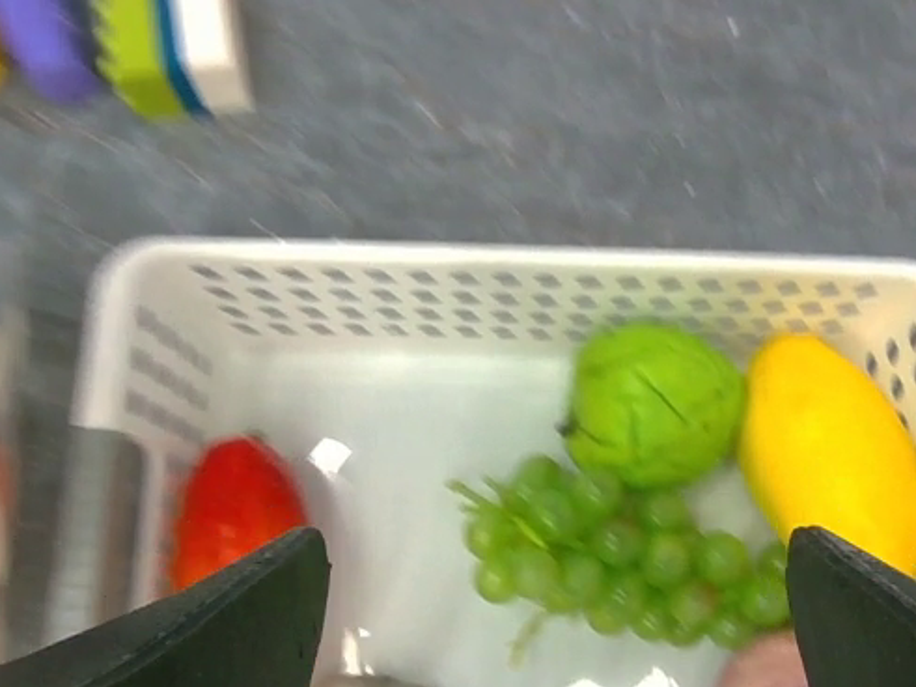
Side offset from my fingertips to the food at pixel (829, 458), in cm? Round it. Right 9 cm
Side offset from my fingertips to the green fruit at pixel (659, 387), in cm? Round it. Right 4 cm
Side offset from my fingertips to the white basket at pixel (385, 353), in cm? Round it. Left 8 cm
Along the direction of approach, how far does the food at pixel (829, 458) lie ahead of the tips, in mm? 96 mm
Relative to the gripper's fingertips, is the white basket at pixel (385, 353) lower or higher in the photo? Higher
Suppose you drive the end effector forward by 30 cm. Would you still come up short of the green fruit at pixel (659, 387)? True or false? False
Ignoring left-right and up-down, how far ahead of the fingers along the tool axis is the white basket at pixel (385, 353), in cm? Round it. 17 cm
